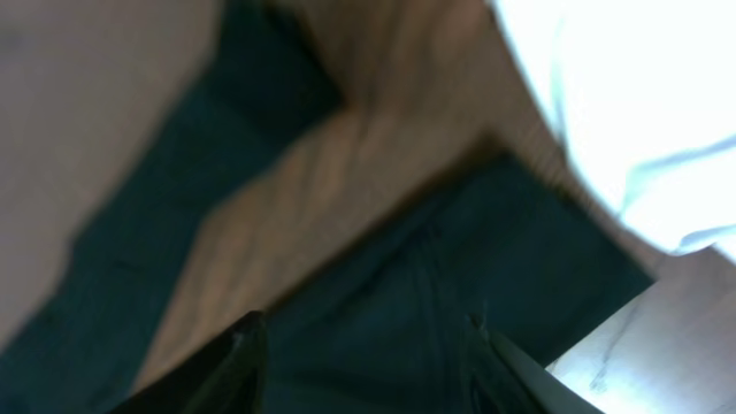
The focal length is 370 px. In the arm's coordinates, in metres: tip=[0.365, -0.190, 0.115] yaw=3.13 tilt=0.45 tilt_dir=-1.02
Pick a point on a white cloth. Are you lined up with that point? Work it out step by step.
White cloth: pixel (627, 61)
Spot straight below the gripper: (419, 256)
Gap right in the picture ≈ 0.098 m
Gap up in the picture ≈ 0.100 m
Picture right, in the arm's axes = (cos(yaw), sin(yaw)) = (cos(3.13), sin(3.13)) = (-1.000, 0.012)
Picture up, in the arm's axes = (-sin(yaw), cos(yaw)) = (-0.012, -1.000)
Move = gap right × picture right + gap up × picture up = 0.098 × (-1.000, 0.012) + 0.100 × (-0.012, -1.000) = (-0.099, -0.099) m
New position = tip + move = (0.365, -0.190) + (-0.099, -0.099) = (0.266, -0.289) m
Distance to move = √((-0.099)² + (-0.099)²) = 0.140 m
Lined up (within 0.02 m)? 0.140 ≥ 0.02, so no
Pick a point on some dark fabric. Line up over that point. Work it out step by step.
Dark fabric: pixel (261, 93)
Spot straight below the gripper: (419, 256)
Gap right in the picture ≈ -0.098 m
Gap up in the picture ≈ 0.097 m
Picture right, in the arm's axes = (cos(yaw), sin(yaw)) = (cos(3.13), sin(3.13)) = (-1.000, 0.012)
Picture up, in the arm's axes = (-sin(yaw), cos(yaw)) = (-0.012, -1.000)
Move = gap right × picture right + gap up × picture up = -0.098 × (-1.000, 0.012) + 0.097 × (-0.012, -1.000) = (0.097, -0.098) m
New position = tip + move = (0.365, -0.190) + (0.097, -0.098) = (0.462, -0.288) m
Distance to move = √(0.097² + (-0.098)²) = 0.138 m
Lined up already (within 0.02 m)? 0.138 ≥ 0.02, so no
